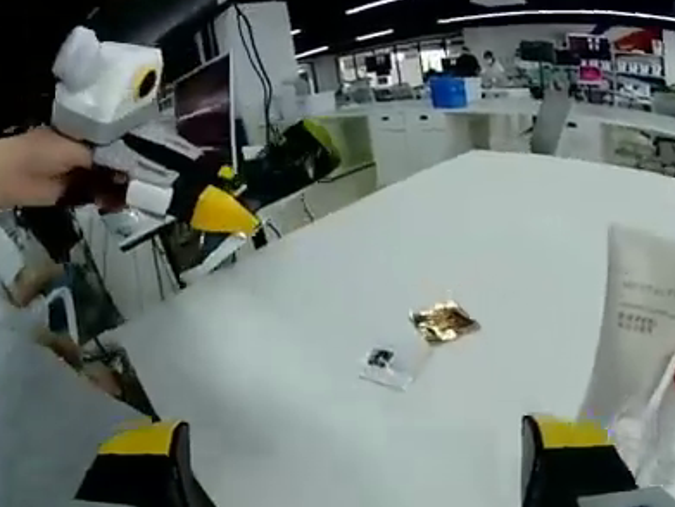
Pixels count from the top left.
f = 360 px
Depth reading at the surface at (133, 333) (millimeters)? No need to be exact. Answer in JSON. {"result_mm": 491}
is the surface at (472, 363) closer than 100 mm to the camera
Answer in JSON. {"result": false}
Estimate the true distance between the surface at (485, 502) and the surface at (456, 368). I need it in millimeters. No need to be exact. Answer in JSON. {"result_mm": 146}
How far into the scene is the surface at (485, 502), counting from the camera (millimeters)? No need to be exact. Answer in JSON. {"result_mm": 195}
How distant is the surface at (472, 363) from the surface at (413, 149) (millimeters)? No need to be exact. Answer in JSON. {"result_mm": 2676}
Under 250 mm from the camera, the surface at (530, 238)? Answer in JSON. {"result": false}
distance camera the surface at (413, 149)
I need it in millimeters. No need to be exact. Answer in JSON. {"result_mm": 2786}
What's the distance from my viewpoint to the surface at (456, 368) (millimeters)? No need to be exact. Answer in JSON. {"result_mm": 326}
